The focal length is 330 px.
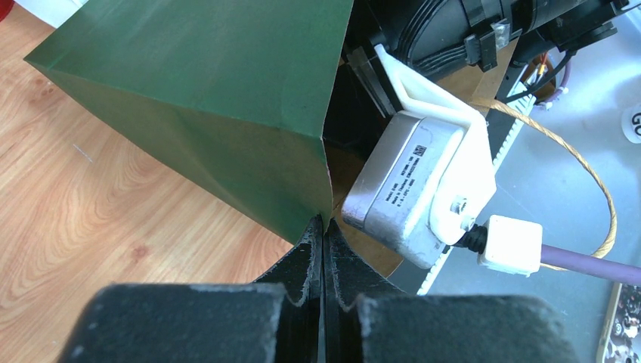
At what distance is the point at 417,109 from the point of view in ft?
0.35

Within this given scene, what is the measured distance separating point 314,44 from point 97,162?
286 mm

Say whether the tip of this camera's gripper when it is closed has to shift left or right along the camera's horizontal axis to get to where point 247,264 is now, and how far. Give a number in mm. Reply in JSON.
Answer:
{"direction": "left", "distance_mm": 79}

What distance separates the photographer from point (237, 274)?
327 mm

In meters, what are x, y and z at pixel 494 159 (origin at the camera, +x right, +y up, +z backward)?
(0.229, 0.033, -0.442)

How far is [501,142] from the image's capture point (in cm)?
44.7

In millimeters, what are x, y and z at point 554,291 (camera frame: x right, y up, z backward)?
(319, -150, -453)

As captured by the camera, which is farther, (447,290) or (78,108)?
(447,290)

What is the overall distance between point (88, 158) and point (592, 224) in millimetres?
657

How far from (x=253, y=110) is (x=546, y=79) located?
53.3 centimetres

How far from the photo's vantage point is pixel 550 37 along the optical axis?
39.7cm

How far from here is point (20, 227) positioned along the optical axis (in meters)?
0.28

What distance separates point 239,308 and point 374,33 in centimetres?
11.7

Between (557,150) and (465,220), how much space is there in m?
0.48

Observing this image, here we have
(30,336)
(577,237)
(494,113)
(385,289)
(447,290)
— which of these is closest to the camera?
(385,289)

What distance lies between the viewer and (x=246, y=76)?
11.2cm

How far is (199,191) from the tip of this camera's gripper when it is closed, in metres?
0.21

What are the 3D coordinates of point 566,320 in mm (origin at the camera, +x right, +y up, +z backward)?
(338, -191, -454)

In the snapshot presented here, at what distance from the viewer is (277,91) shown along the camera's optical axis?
10.3 cm

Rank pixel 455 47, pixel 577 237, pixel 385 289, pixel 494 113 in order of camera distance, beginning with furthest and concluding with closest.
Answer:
pixel 577 237 > pixel 494 113 > pixel 455 47 > pixel 385 289

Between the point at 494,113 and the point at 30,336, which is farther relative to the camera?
the point at 494,113

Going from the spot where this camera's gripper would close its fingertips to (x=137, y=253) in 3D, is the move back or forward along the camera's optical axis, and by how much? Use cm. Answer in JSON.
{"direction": "forward", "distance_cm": 15.2}

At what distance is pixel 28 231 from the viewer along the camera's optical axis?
277 mm

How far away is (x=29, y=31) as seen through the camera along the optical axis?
29.3 centimetres

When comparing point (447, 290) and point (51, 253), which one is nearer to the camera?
point (51, 253)

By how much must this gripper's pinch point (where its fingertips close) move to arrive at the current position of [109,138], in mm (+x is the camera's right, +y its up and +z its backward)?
(-202, 60, -154)

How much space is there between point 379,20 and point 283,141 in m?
0.07
